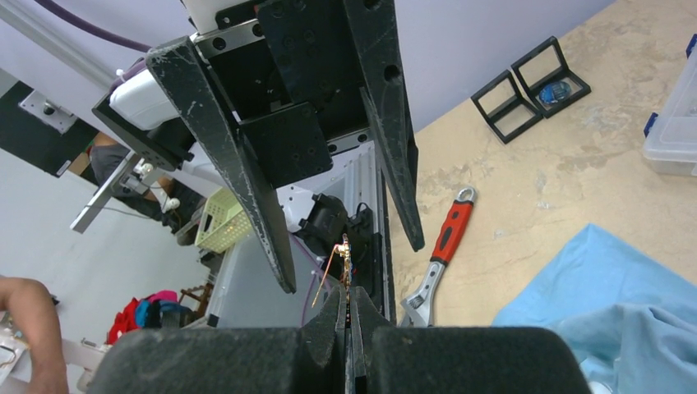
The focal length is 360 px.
range to pixel 159,261: 2815 mm
more remote of pixel 146,276 and pixel 402,130: pixel 146,276
measured distance pixel 475,235 to pixel 402,130: 393 mm
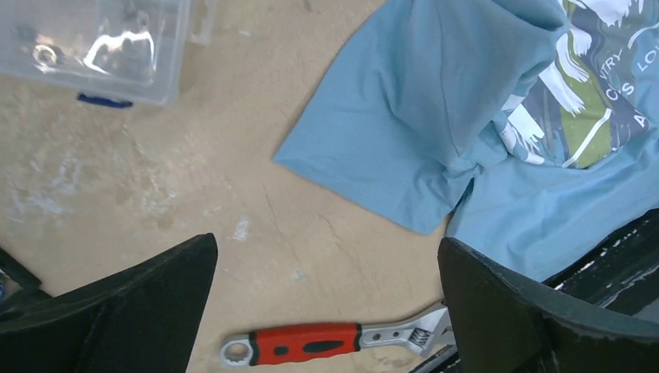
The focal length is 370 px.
range to pixel 579,190: 374 mm
more remote of pixel 252,226 and pixel 392,318: pixel 392,318
measured distance pixel 202,248 to pixel 252,226: 197 mm
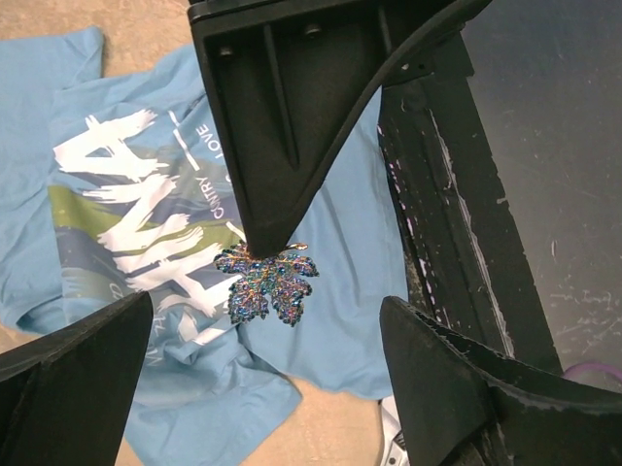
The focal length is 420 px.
range to pixel 535,245: 464 mm
more remote of pixel 413,357 and pixel 333,190: pixel 333,190
measured distance pixel 165,430 to pixel 535,245: 439 mm
